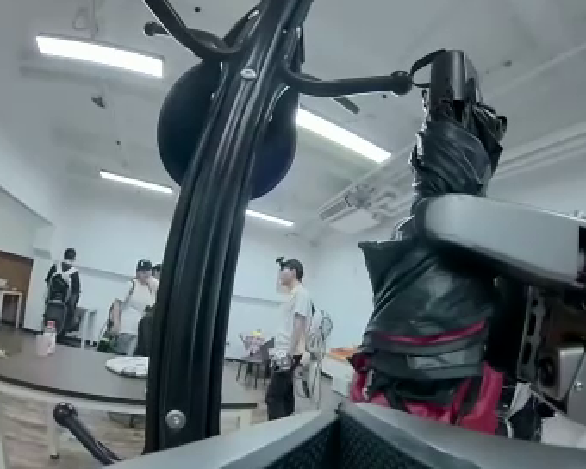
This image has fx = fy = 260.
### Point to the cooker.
This image doesn't seem to have a cooker in it.

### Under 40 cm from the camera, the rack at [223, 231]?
yes

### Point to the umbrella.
[435, 257]

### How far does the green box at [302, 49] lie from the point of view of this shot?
I can't spot any green box.

